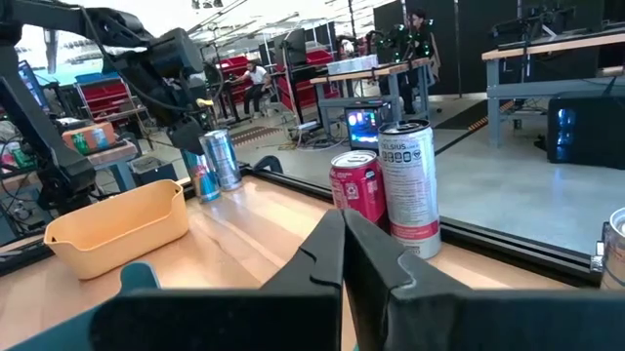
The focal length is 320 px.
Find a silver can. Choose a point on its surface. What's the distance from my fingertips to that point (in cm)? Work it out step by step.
Where the fingertips would meet: pixel (343, 229), depth ≈ 10.9 cm
Silver can: pixel (216, 141), depth ≈ 69.9 cm
Forward = object depth - fingertip depth = 69.9 - 10.9 = 59.0 cm
Right of the fingertips ≈ -22.5 cm
Down from the fingertips ≈ -9.2 cm
Distance = sqrt(forward^2 + right^2 + down^2) = sqrt(59.0^2 + (-22.5)^2 + (-9.2)^2) = 63.8 cm
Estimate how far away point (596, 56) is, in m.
2.402
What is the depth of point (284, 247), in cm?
45.9
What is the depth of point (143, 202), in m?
0.620
